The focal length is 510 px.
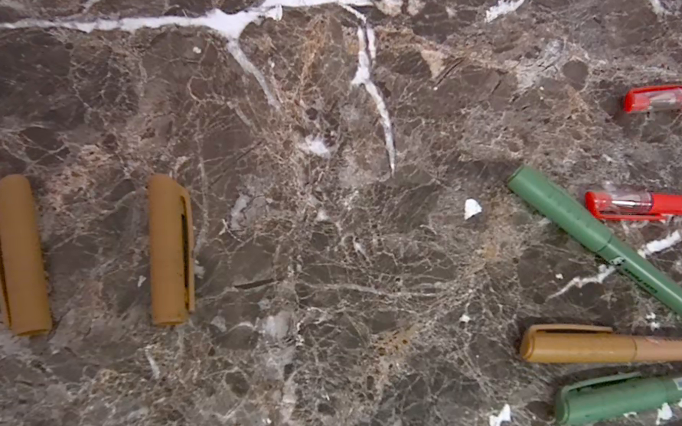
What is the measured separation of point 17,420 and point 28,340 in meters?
0.03

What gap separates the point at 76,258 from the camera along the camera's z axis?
0.679 ft

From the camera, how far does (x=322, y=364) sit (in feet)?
0.72

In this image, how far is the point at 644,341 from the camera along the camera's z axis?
0.828ft

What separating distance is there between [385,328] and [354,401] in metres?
0.03

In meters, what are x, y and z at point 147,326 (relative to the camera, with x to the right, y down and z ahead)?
(-0.080, 0.044, 0.207)

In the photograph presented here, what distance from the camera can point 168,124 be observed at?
232 mm

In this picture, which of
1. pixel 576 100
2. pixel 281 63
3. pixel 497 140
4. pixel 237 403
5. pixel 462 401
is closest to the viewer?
pixel 237 403

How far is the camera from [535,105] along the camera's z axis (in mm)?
287

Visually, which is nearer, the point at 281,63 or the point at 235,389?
the point at 235,389

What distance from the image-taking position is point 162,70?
238 mm

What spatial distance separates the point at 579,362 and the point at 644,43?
184 mm

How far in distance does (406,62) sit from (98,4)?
0.481 feet

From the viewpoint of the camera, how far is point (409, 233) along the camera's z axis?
0.25 metres

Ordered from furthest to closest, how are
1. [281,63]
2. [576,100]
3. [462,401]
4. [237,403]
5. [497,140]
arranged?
[576,100] → [497,140] → [281,63] → [462,401] → [237,403]

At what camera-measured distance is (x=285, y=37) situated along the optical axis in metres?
0.26

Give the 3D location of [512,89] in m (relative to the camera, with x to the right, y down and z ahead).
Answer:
(0.091, -0.060, 0.286)

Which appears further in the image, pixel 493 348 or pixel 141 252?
pixel 493 348

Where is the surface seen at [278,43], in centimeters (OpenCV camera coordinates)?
(-3.1, -7.4, 25.7)

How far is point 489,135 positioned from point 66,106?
0.20 m

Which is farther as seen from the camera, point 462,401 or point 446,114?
point 446,114

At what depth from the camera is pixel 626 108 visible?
0.30 m

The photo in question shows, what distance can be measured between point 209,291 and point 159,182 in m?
0.05
